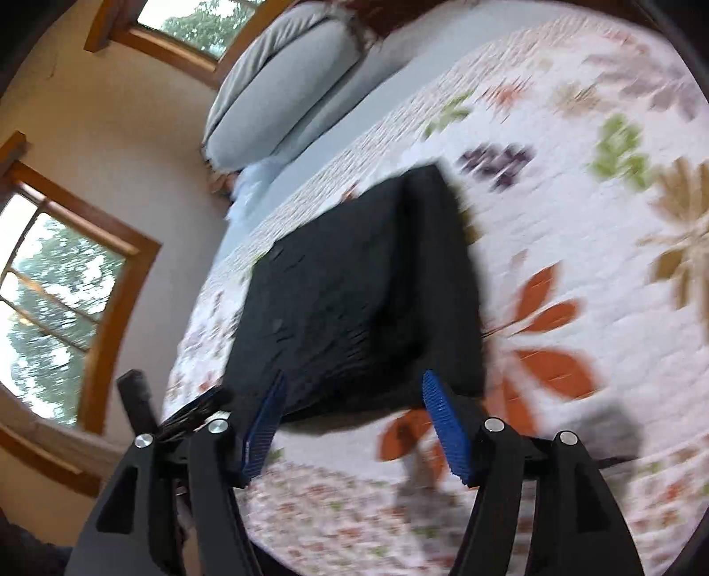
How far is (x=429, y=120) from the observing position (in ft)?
1.157

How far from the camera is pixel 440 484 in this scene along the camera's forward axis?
0.482 feet

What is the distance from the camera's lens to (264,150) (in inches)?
34.18

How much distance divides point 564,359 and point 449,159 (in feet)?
0.830

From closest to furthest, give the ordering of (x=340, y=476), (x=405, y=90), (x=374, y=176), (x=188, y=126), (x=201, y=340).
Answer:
1. (x=340, y=476)
2. (x=374, y=176)
3. (x=405, y=90)
4. (x=201, y=340)
5. (x=188, y=126)

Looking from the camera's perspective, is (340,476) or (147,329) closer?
(340,476)

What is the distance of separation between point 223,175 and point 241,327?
1.894 metres

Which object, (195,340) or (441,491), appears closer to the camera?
(441,491)

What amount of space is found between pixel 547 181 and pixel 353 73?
29.91 inches

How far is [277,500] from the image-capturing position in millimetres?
256

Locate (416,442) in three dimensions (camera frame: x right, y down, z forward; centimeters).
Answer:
(4.5, 10.4, 17.6)

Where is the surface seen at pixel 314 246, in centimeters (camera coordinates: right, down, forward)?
(-3.6, -4.9, 24.3)

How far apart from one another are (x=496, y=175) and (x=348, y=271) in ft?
0.564

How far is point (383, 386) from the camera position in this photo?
0.172 meters

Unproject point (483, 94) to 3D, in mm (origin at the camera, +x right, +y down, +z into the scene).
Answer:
(183, -292, 270)

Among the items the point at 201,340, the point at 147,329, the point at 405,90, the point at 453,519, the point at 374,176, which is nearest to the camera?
the point at 453,519

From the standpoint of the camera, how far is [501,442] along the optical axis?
6.5 cm

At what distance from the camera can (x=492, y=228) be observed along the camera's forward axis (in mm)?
200

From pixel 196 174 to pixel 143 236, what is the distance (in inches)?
29.57

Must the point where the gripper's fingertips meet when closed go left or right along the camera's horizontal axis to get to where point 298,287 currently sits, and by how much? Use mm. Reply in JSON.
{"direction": "left", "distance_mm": 54}

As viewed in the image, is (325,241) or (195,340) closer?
(325,241)

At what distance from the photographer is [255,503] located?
0.938 ft

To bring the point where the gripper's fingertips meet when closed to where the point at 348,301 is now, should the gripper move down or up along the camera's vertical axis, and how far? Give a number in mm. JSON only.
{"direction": "up", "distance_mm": 35}

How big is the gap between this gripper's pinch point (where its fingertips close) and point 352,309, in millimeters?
56

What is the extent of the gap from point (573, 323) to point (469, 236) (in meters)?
0.119

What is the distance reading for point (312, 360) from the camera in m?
0.191

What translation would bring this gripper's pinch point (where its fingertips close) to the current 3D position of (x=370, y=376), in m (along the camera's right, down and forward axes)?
(0.009, 0.011, 0.034)
